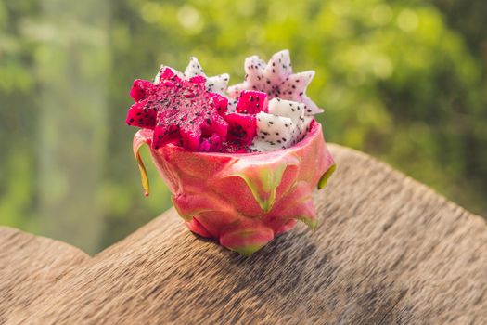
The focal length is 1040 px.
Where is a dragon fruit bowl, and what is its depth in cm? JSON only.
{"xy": [234, 151], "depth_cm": 53.3}
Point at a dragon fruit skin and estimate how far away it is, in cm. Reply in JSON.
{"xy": [243, 188], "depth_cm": 52.5}
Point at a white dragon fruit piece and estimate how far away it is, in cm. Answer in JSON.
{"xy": [276, 81], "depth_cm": 57.5}
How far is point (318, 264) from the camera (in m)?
0.57
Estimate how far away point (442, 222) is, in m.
0.64
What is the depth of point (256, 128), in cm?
53.8
